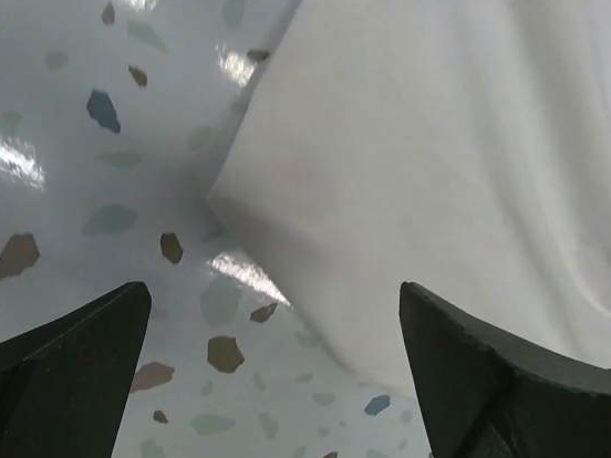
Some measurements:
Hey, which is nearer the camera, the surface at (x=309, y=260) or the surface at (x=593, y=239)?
surface at (x=309, y=260)
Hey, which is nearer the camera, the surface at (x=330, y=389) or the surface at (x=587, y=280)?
surface at (x=330, y=389)
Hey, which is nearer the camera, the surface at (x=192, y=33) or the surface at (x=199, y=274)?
surface at (x=192, y=33)
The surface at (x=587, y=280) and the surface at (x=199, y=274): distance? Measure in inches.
9.3
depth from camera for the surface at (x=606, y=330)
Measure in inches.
11.5
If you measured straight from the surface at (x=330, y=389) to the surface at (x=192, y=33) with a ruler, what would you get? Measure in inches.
7.0
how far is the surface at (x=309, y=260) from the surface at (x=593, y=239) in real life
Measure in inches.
7.2
